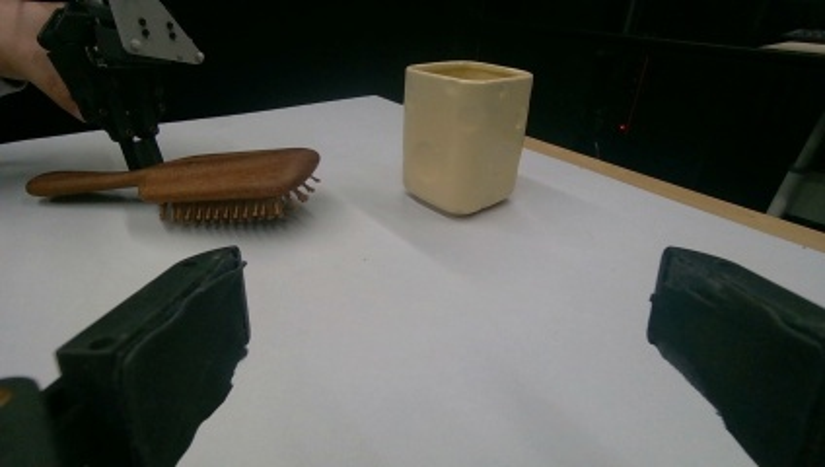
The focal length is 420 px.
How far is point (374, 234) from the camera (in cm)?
32.9
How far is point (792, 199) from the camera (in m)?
1.319
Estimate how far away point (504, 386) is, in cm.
20.8
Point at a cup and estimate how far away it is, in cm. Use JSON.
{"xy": [466, 96], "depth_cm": 30.0}
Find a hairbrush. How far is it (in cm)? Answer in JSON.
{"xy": [228, 187], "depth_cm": 30.2}
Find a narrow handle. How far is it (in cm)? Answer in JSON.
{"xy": [55, 183], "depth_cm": 34.1}
